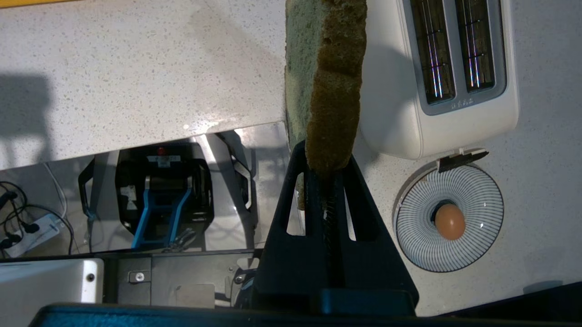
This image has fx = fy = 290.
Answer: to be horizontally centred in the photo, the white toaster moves left.
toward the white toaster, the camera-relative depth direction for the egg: closer
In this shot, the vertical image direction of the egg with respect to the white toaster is down.
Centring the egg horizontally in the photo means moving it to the left.
